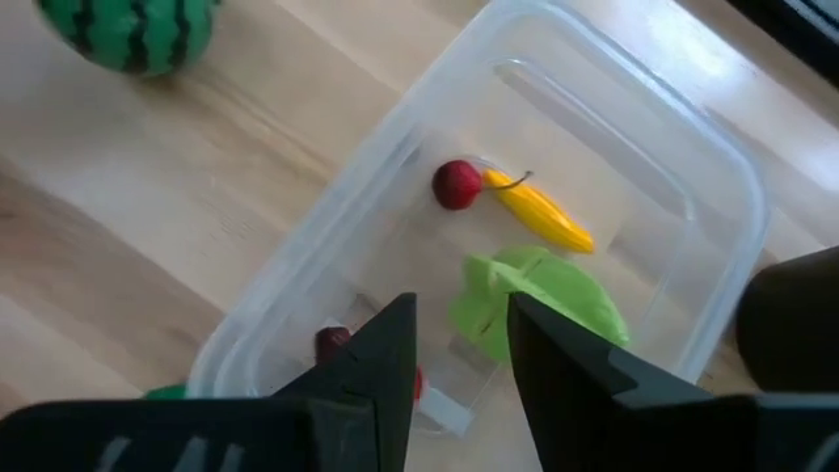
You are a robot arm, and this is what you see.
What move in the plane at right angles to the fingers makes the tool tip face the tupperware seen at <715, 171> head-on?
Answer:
15.5 centimeters to the right; 0.6 centimeters up
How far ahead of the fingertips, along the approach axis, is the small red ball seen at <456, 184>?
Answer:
9.7 centimeters
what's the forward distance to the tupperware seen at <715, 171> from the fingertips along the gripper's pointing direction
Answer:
14.5 centimeters
